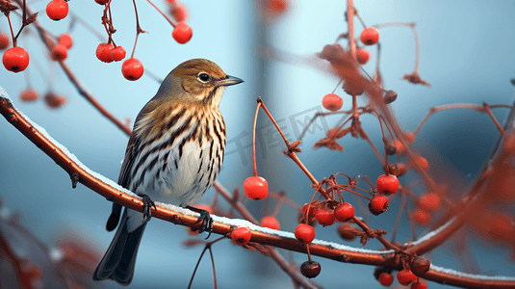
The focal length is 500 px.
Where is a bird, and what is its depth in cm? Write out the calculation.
Pixel: (169, 157)
Edge pixels: (112, 278), (214, 63)
Size in the image = √((214 − 112)² + (278 − 63)²) = 238 px
Physical size ≈ 18.8 cm
Distance = focal length × physical size / size in the image = 500 × 18.8 / 238 = 39.5 cm
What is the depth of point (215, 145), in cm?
41.0
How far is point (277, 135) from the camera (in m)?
0.390
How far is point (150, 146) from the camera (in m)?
0.393
